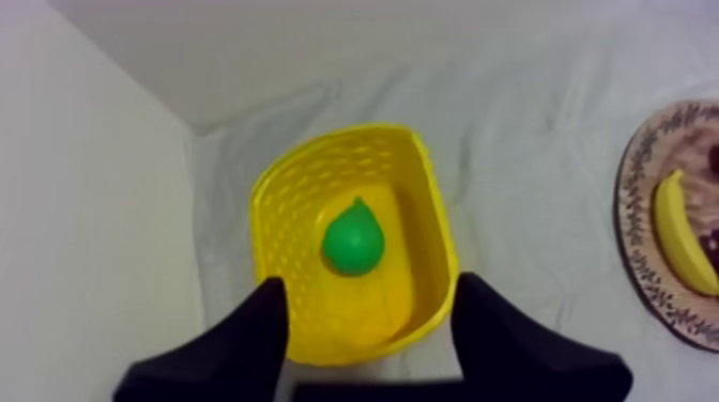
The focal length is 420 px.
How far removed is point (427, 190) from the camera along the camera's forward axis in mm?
394

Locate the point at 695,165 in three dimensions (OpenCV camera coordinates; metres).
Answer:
(0.429, -0.050, 0.396)

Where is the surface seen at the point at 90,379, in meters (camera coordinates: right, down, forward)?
(-0.269, 0.175, 0.323)

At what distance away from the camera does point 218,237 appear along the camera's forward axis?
0.584 metres

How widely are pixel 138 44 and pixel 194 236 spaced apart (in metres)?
0.300

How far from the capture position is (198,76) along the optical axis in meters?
0.572

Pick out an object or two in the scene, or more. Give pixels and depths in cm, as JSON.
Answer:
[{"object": "pear", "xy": [353, 241], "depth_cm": 41.3}, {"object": "yellow basket", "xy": [280, 219], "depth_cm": 48.0}]

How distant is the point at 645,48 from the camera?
475 mm

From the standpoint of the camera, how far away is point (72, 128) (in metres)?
0.391

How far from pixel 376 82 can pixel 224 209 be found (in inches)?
11.66

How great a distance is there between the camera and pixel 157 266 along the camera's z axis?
1.628 ft

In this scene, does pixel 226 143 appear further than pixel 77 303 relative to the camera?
Yes

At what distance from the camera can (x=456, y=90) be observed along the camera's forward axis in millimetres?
551

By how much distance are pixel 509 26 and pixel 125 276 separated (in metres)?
0.636

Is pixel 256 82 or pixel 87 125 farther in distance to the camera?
pixel 256 82

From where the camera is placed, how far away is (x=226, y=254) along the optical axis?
0.568m

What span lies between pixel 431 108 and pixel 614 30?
1.061ft

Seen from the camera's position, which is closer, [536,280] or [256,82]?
[536,280]
